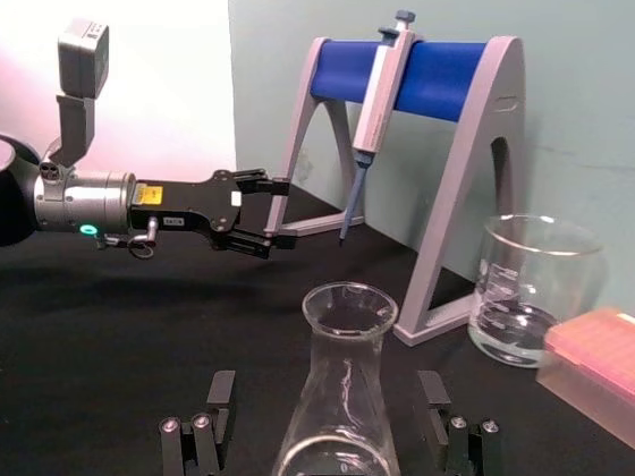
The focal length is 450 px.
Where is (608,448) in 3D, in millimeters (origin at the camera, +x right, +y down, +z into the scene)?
(211, 153, 326)

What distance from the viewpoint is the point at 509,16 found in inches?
17.81

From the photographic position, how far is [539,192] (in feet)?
1.51

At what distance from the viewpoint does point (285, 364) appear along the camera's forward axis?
15.60 inches

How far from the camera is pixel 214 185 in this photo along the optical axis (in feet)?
1.40

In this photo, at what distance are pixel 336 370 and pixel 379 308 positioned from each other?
3.8 cm

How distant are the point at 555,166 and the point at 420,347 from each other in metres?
0.22

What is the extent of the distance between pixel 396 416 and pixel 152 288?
12.24 inches

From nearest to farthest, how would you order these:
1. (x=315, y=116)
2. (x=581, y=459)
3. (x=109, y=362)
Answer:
1. (x=581, y=459)
2. (x=109, y=362)
3. (x=315, y=116)

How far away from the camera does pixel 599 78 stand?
0.39 metres

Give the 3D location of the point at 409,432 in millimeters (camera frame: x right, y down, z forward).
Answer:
(69, 145, 332)

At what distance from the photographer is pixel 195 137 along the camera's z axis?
1.10m

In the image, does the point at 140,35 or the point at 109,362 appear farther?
the point at 140,35

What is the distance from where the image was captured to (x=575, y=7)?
398mm

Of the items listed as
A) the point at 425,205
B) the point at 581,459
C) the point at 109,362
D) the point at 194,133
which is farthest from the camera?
the point at 194,133

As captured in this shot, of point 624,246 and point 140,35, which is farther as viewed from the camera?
point 140,35

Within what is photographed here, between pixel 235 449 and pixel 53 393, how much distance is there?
161 mm

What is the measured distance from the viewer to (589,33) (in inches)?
15.49

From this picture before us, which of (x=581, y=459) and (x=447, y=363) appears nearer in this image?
(x=581, y=459)

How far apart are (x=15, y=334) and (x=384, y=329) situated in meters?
0.39

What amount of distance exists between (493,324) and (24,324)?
17.83 inches

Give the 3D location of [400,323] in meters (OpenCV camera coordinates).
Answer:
(0.081, 0.084, 0.438)

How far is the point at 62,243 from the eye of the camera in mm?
615
